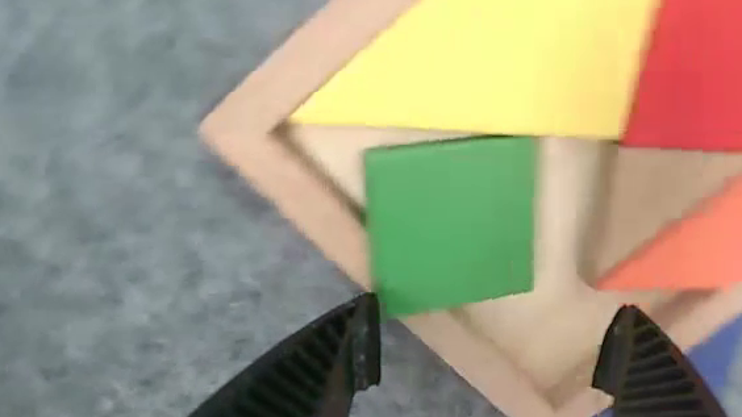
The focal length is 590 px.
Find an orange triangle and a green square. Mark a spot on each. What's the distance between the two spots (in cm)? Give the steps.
Orange triangle: at (724, 238), depth ≈ 14.3 cm
Green square: at (450, 222), depth ≈ 13.0 cm
Gap across the image ≈ 6.7 cm
Depth gap = 14.3 − 13.0 = 1.3 cm
Distance = √(gap across the image² + depth gap²) = √(6.7² + 1.3²) = 6.8 cm
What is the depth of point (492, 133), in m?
0.12
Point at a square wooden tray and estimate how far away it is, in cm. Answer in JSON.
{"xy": [291, 172], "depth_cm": 12.4}
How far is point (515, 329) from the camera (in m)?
0.15
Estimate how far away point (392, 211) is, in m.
0.13
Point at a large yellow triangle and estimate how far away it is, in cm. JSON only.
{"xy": [513, 49], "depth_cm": 11.7}
